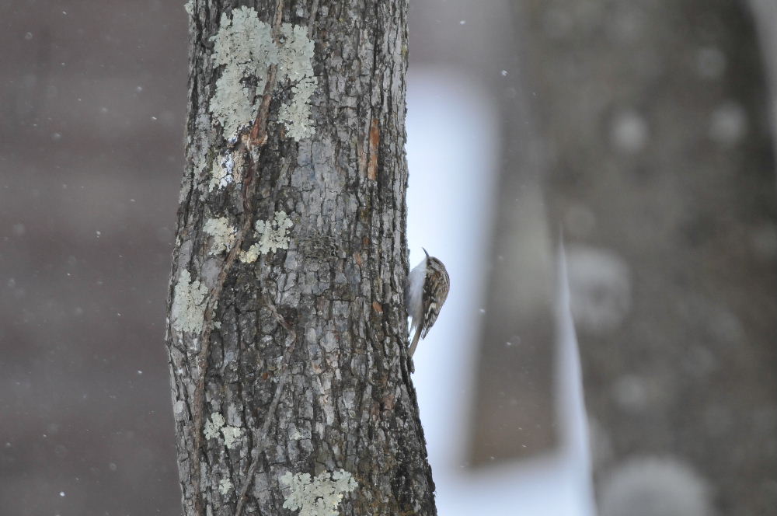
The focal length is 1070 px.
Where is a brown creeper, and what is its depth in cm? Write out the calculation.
Location: (425, 296)
Edges: (411, 356), (433, 256)
Size in pixels = √((433 − 411)² + (356 − 256)²) = 102 px
True size ≈ 11.3 cm
Distance = focal length × true size ÷ size in pixels = 1070 × 11.3 ÷ 102 = 118.5 cm
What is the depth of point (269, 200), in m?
0.870
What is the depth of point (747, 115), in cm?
59.8
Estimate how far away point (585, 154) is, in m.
0.629
